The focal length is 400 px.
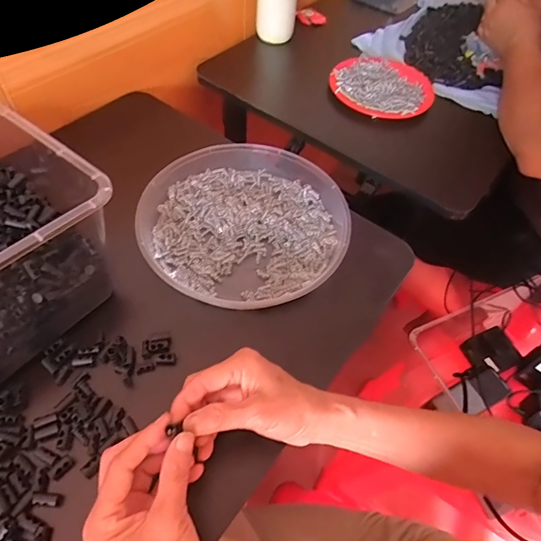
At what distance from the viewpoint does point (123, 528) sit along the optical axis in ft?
0.835

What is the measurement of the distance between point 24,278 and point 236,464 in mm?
250

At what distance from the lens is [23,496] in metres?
0.309

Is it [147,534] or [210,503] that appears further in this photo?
[210,503]

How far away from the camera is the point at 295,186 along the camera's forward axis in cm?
51.6

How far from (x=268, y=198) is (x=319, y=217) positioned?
69 millimetres

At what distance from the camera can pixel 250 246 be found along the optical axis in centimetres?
46.3

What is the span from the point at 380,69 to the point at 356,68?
46mm

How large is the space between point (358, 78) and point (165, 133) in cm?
33.1

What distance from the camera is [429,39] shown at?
0.722 meters

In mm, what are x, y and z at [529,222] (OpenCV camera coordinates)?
(450, -83, 699)

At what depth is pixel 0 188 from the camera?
388mm

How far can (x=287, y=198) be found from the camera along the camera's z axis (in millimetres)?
505

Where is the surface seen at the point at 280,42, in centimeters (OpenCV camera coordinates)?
(1.8, -42.0, 74.3)

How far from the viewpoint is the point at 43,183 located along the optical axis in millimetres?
407

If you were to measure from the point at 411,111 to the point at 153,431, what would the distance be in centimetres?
57.4

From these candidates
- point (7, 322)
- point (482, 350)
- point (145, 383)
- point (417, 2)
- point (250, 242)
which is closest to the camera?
point (7, 322)

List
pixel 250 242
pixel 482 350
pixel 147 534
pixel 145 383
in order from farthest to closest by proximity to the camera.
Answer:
1. pixel 482 350
2. pixel 250 242
3. pixel 145 383
4. pixel 147 534

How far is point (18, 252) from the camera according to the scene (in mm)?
270

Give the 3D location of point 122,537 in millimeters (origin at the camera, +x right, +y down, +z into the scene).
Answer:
(-92, 166, 251)

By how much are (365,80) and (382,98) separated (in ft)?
0.192

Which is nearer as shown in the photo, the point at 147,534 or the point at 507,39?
the point at 147,534

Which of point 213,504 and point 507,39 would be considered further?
point 507,39
